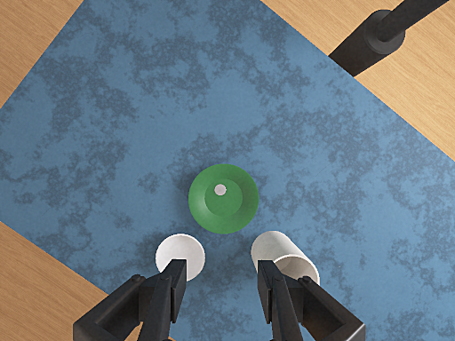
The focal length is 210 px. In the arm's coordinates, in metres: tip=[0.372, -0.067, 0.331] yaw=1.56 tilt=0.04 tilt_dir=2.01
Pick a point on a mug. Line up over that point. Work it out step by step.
Mug: pixel (281, 249)
Going straight down, the gripper lands at: (218, 199)
Gap right in the picture ≈ 0.105 m
Gap up in the picture ≈ -0.068 m
Picture right, in the arm's axes = (cos(yaw), sin(yaw)) = (cos(1.56), sin(1.56)) = (0.011, 1.000)
Picture up, in the arm's axes = (-sin(yaw), cos(yaw)) = (-1.000, 0.011)
Move = gap right × picture right + gap up × picture up = 0.105 × (0.011, 1.000) + (-0.068) × (-1.000, 0.011) = (0.069, 0.104) m
New position = tip + move = (0.372, -0.067) + (0.069, 0.104) = (0.441, 0.037) m
Distance to move = √(0.069² + 0.104²) = 0.125 m
Lined up already (within 0.02 m)? 0.125 ≥ 0.02, so no
